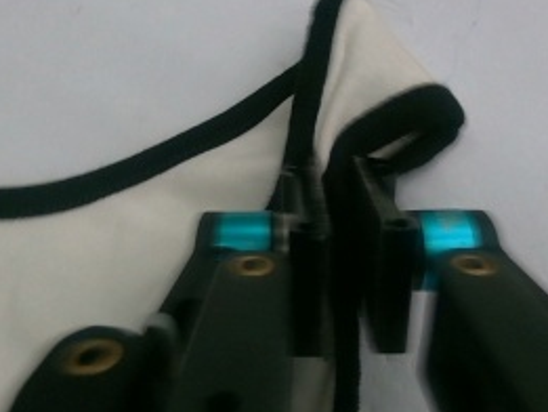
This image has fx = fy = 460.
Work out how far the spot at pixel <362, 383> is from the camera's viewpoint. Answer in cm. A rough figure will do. 9 cm
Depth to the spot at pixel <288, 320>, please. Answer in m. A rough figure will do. 0.06 m
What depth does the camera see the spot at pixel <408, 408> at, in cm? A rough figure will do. 9 cm
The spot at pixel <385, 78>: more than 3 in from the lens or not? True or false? True
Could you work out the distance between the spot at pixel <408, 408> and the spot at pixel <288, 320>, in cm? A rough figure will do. 5 cm
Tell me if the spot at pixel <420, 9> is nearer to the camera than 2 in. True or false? False
